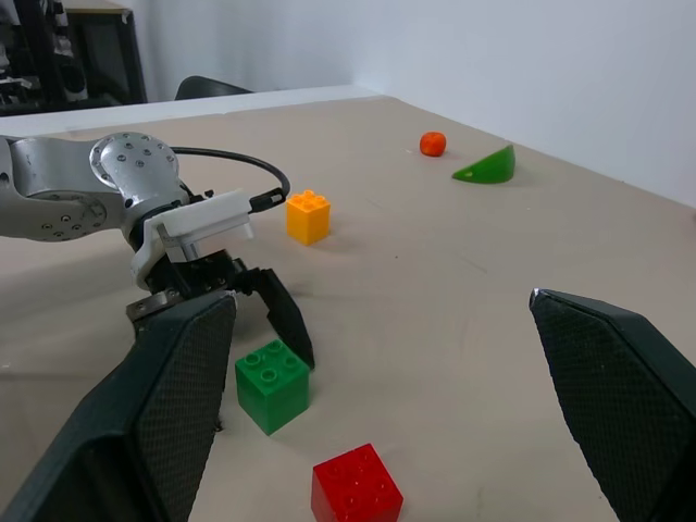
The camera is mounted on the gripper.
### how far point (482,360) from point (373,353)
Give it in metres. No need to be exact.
0.08 metres.

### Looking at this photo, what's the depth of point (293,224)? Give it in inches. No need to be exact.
16 inches.

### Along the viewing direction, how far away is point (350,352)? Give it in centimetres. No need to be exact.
30 centimetres.

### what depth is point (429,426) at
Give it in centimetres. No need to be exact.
25 centimetres.

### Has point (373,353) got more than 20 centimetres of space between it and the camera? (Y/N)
Y.

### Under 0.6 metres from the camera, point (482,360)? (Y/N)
Y.

